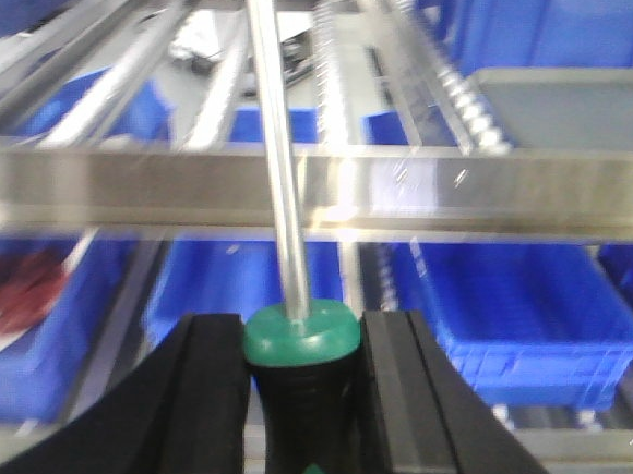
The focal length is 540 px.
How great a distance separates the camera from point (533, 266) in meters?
1.107

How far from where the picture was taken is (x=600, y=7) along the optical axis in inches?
25.69

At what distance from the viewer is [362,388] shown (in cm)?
9.7

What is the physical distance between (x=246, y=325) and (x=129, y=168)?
1.434 feet

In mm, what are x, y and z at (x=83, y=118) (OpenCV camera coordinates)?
(-279, -143, 633)

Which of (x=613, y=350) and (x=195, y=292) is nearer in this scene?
(x=613, y=350)

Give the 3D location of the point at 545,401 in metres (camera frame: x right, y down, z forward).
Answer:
(0.384, 0.277, 0.936)

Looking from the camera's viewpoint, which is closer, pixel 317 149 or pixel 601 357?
pixel 317 149

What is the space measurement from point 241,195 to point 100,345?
0.660 meters

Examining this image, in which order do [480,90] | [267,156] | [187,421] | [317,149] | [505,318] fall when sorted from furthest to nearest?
1. [505,318]
2. [480,90]
3. [317,149]
4. [267,156]
5. [187,421]

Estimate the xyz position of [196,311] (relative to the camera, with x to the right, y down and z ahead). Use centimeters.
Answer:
(-24.3, 15.1, 109.8)

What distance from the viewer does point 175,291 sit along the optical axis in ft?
3.284

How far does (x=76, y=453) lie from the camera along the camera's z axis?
68 millimetres

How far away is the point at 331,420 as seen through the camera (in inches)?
4.10

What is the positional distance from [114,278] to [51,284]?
15.0 cm

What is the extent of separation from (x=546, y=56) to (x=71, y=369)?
35.84 inches

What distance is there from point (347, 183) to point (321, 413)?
0.423 meters

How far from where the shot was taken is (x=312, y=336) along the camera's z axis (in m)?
0.102

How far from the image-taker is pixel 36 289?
40.57 inches

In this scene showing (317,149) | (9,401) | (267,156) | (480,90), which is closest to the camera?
(267,156)

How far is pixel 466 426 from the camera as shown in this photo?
8.0 centimetres

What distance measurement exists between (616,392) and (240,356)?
99.4cm

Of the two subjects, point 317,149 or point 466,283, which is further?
point 466,283
